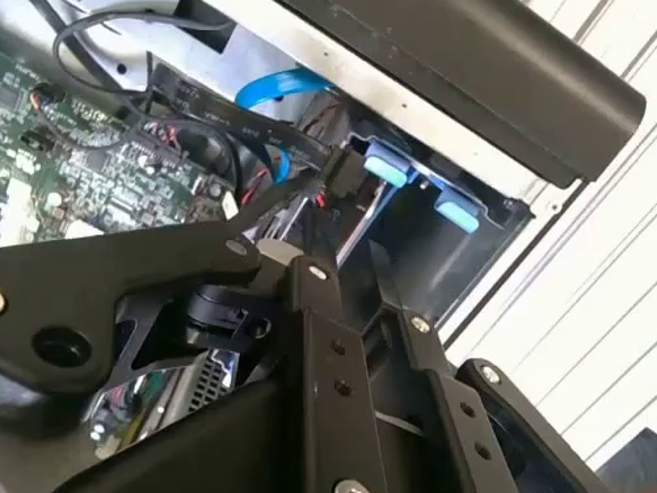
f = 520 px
Compared to the point at [319, 433], how much farther from the lens is the point at [590, 178]? About 3.7 inches further away.
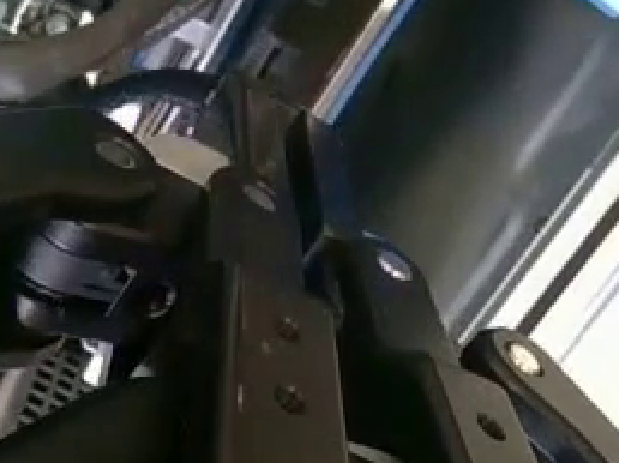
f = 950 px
Compared to the point at [346, 406], how much farther from the lens is the point at [365, 56]? About 2.5 inches further away.
